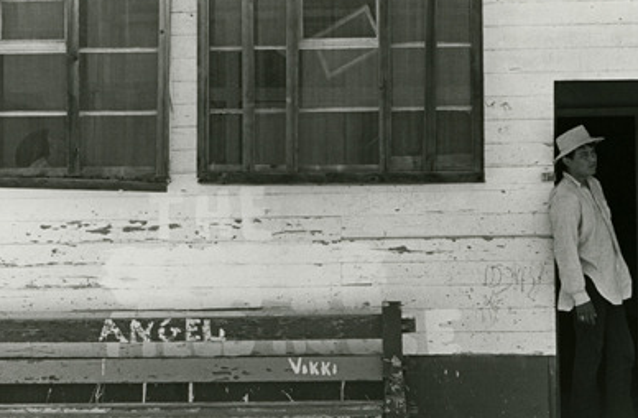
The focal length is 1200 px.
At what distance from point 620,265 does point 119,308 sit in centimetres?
324

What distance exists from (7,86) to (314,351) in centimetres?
264

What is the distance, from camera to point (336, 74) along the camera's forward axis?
7.65m

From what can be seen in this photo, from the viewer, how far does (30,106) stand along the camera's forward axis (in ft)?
25.6

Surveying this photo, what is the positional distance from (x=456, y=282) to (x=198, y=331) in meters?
1.66

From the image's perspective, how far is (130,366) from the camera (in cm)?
752

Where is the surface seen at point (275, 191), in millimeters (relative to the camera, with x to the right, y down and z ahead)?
(-280, -111, 7697)

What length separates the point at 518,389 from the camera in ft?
24.9

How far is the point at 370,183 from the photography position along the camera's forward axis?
25.0 feet

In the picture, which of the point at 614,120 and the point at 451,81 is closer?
the point at 451,81

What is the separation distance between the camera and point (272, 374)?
746 centimetres

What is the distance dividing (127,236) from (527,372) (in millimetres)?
2697

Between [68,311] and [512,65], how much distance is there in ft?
10.7

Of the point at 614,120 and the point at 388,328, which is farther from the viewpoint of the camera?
the point at 614,120

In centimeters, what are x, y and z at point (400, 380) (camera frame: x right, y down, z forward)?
(49, 103, 719)

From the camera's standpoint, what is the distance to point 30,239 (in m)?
7.78

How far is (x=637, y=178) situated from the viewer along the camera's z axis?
982 cm

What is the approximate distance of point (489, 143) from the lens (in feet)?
24.9

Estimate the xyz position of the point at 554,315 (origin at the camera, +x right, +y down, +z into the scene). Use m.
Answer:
(1.49, 0.67, 7.58)

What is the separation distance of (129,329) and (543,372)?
8.60 feet
